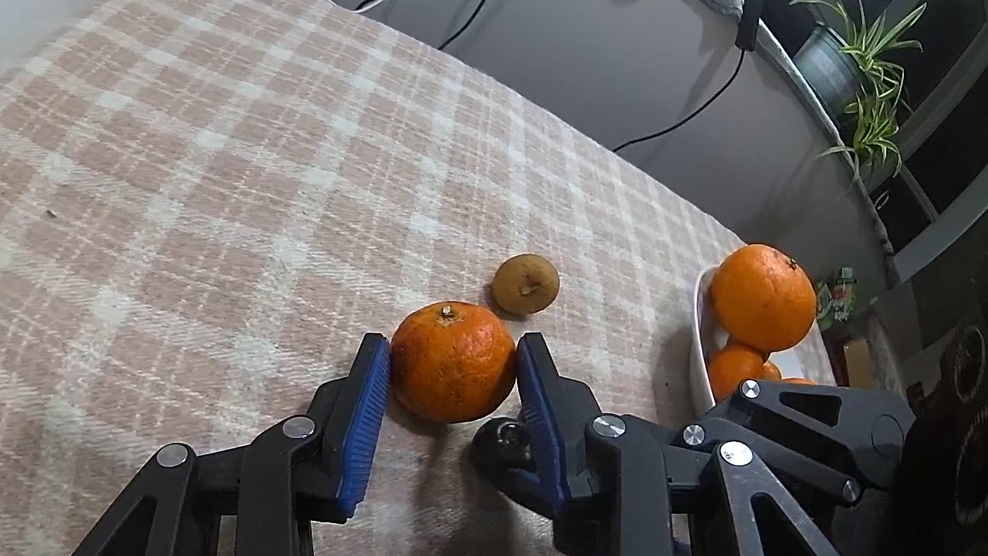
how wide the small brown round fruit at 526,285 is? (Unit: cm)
2.8 centimeters

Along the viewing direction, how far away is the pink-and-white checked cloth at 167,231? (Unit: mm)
120 millimeters

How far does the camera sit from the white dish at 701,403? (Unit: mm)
180 millimeters

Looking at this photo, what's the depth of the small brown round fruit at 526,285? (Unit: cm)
16.9 centimeters

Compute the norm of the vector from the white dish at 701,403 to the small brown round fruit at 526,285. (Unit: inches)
4.6 inches

